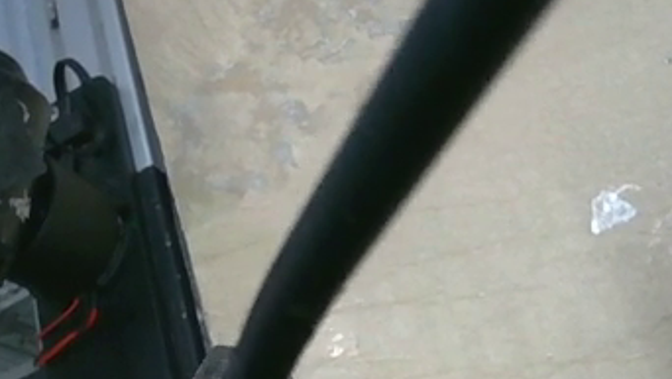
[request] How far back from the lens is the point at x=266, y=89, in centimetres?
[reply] 43.8 cm.
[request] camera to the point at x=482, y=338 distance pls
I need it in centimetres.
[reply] 34.2 cm.
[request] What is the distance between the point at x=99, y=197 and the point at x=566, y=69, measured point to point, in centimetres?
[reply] 22.0 cm.
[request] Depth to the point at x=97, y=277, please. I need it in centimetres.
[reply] 40.5 cm.
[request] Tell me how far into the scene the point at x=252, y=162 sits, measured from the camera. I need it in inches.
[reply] 16.7 in.
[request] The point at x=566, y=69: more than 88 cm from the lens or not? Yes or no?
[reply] No.
